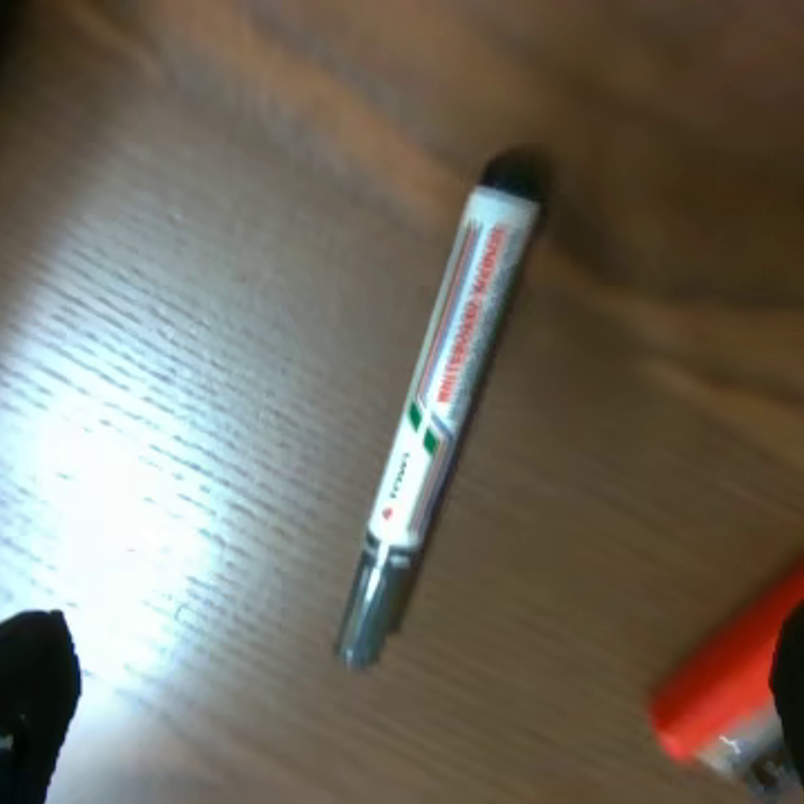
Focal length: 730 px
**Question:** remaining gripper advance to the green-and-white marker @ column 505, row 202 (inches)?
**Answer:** The green-and-white marker @ column 505, row 202: 3.8 in.

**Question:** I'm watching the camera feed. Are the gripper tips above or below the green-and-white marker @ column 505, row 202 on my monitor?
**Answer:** The gripper tips appear below the green-and-white marker @ column 505, row 202 in the photo.

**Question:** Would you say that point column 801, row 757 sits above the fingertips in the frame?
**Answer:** No.

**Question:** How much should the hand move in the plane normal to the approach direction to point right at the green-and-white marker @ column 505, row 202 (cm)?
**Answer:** Move the gripper 1.9 cm right and 4.3 cm up.

